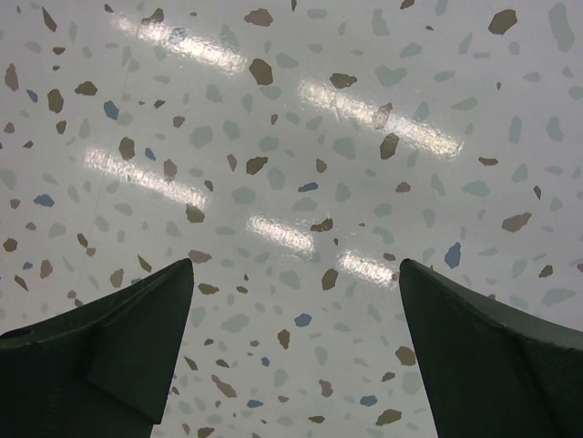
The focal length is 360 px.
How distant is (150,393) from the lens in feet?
0.352

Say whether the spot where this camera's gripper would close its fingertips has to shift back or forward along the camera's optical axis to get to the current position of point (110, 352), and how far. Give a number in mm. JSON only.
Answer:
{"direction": "back", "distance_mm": 64}

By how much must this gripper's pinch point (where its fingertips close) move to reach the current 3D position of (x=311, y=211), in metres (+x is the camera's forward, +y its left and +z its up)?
(0.145, -0.012, 0.029)

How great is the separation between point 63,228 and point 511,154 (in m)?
0.383

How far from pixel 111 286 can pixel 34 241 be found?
0.083 metres

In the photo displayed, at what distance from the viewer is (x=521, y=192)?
27.3 centimetres

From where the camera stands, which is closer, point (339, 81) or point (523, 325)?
point (523, 325)

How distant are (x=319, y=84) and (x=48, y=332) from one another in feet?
0.803

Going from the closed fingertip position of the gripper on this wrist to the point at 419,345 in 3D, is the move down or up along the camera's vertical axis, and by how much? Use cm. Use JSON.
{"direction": "down", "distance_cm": 2.5}

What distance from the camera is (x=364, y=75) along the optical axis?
10.44 inches

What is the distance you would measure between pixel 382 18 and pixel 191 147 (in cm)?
17.4

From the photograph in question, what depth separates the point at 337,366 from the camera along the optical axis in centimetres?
32.6

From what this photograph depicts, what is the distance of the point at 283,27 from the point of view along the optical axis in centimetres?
26.4

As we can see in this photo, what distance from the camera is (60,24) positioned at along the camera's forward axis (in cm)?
28.1

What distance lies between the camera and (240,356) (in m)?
0.335

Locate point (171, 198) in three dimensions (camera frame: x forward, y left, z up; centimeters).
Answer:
(30.5, 10.8, 2.2)

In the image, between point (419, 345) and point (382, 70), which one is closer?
point (419, 345)

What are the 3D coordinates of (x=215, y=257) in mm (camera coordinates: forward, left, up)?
(314, 73, -29)

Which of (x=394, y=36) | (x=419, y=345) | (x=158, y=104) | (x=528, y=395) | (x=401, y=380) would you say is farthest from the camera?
(x=401, y=380)

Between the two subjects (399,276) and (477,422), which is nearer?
(477,422)

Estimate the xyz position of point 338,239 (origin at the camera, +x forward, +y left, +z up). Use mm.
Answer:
(298, -33, -12)

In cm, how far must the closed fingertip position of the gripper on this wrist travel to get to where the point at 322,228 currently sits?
15.0

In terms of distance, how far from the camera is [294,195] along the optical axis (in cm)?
29.3

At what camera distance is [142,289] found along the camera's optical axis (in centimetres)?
10.6

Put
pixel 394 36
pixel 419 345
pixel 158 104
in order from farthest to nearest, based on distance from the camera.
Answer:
pixel 158 104, pixel 394 36, pixel 419 345

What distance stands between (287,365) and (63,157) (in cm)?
27.1

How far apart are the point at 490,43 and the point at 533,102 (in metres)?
0.053
